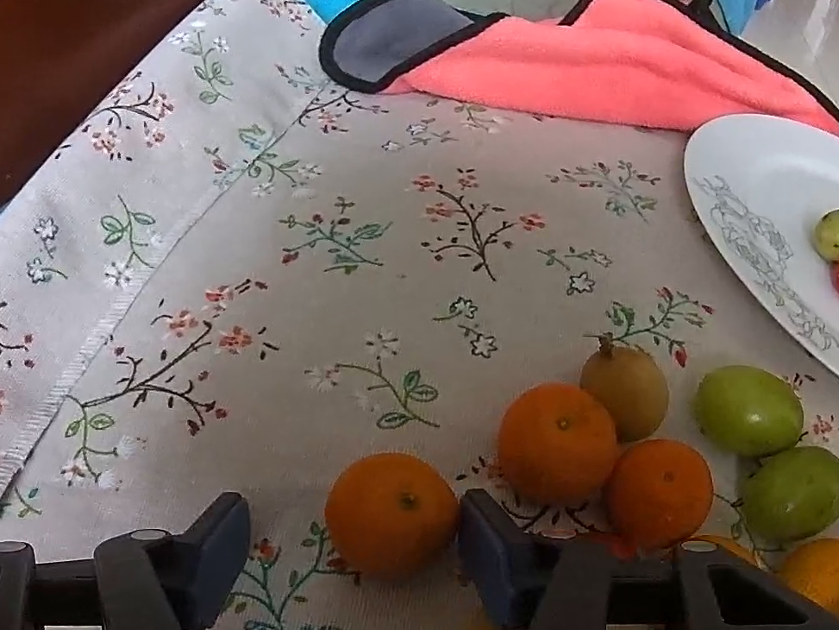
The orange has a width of 1.2 in.
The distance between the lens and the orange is 5.5 in.
